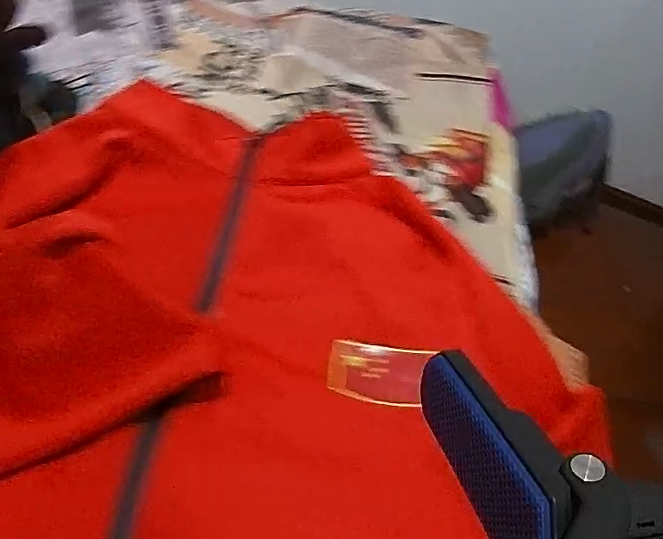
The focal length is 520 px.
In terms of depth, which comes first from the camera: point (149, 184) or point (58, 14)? point (149, 184)
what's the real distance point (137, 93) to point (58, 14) 11.8 inches
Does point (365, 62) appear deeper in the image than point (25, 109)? yep
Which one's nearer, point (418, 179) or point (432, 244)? point (432, 244)
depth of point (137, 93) 16.1 inches
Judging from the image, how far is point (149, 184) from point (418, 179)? 14.2 inches
